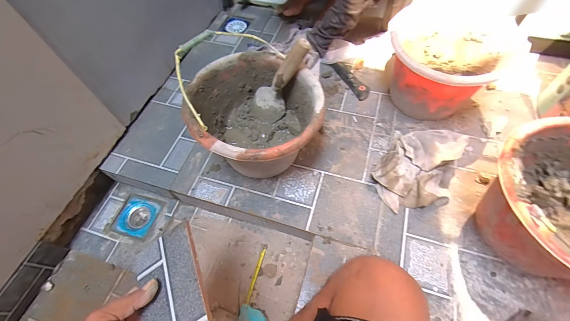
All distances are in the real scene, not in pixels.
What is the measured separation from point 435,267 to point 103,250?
2.564 ft

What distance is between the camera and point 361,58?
903 millimetres

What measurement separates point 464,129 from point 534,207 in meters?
0.366

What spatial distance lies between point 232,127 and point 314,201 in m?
0.280

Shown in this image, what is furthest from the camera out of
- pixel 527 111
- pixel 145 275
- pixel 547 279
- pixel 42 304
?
pixel 527 111

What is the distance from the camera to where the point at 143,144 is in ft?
2.451

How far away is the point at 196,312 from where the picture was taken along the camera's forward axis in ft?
1.055

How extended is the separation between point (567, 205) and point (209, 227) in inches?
30.08

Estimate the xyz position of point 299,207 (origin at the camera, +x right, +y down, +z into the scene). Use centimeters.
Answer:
(3.5, 10.9, 62.1)

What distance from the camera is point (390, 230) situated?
1.908 feet

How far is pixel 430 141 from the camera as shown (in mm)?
623

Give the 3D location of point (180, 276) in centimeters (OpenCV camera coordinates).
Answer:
(-13.9, 15.3, 35.4)

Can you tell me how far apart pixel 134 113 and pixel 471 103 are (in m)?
0.966

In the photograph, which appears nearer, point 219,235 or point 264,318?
point 264,318

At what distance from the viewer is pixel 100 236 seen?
27.77 inches

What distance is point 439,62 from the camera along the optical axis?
0.767 m

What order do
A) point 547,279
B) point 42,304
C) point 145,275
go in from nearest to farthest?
point 145,275, point 547,279, point 42,304

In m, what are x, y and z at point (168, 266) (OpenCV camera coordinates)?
(-0.160, 0.146, 0.366)

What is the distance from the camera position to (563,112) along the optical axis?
2.081 ft

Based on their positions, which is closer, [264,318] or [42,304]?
[264,318]

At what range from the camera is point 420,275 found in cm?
53.2

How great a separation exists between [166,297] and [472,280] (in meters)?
0.550
